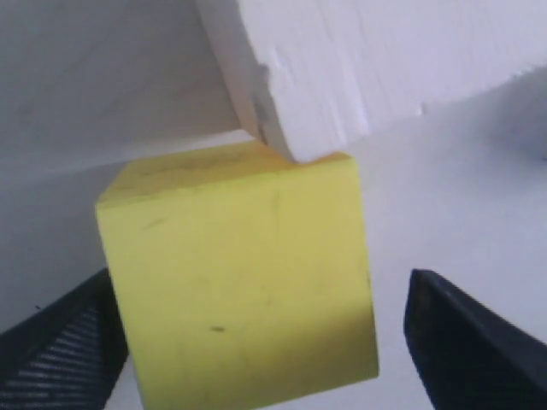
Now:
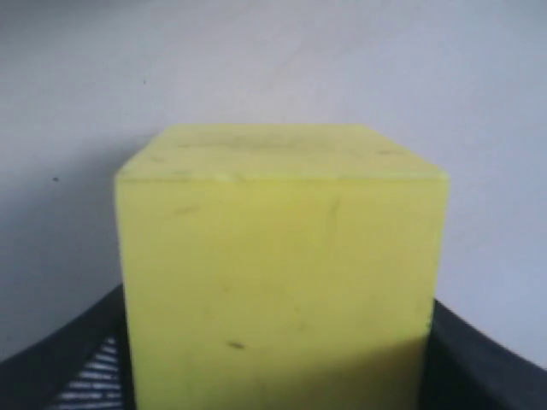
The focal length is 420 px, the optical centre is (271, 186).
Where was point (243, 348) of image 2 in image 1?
moved
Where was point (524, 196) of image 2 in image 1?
hidden
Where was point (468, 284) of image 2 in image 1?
out of view
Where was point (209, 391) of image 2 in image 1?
on the gripper
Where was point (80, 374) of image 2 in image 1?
on the gripper
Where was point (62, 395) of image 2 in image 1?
on the gripper
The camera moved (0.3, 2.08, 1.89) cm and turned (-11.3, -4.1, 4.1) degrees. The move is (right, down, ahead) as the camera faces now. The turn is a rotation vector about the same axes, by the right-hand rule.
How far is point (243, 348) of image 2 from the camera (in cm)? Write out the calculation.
Match in image 1: it moved, so can't triangulate
Estimated depth ~ 7.5 cm
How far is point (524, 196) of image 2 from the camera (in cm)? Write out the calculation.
Match in image 1: hidden, so can't triangulate
Estimated depth ~ 17.2 cm
